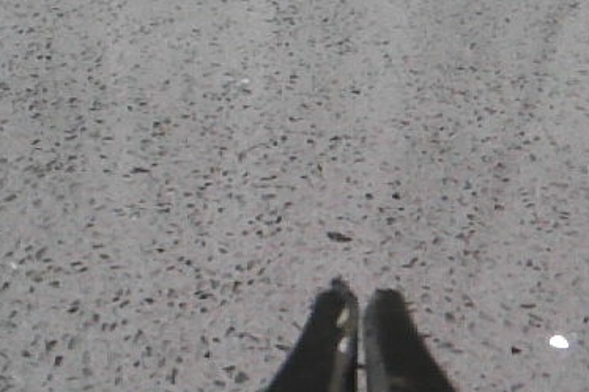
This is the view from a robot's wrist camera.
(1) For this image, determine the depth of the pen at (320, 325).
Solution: can't see any pen
(2) At which pixel can you see a white crumb, and how far away, in millimeters?
Solution: (558, 342), 175 mm
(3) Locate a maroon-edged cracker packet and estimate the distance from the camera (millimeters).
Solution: can't see any maroon-edged cracker packet
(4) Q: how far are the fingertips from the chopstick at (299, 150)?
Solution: not in this picture
